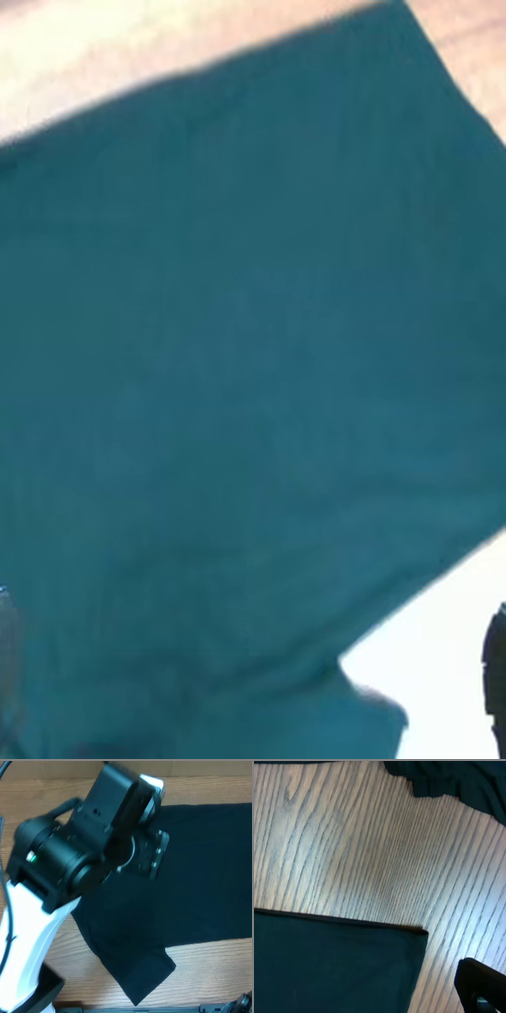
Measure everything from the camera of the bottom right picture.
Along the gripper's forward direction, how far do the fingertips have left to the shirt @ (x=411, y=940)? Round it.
5 in

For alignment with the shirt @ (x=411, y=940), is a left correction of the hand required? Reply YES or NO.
NO

